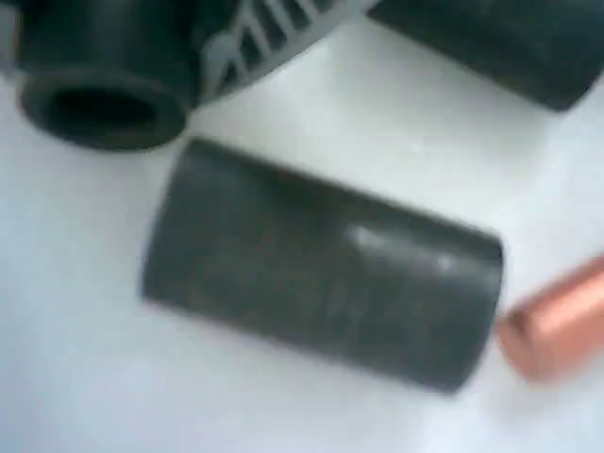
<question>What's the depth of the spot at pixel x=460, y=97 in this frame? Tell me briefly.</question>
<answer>The distance from the camera to the spot at pixel x=460, y=97 is 12.9 cm.</answer>
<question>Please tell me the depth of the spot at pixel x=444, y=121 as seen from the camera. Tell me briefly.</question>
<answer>The camera sees the spot at pixel x=444, y=121 at a depth of 13.1 cm.</answer>
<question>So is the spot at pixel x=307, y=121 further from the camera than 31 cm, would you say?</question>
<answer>no</answer>
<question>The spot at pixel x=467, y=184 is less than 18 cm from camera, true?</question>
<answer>yes</answer>
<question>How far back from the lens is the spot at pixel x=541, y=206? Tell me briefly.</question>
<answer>In camera coordinates, the spot at pixel x=541, y=206 has a depth of 14.1 cm.</answer>
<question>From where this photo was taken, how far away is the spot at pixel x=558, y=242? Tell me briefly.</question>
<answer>The spot at pixel x=558, y=242 appears at a camera distance of 14.6 cm.</answer>
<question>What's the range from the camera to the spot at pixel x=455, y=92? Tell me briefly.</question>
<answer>Seen from the camera, the spot at pixel x=455, y=92 lies at a depth of 12.8 cm.</answer>
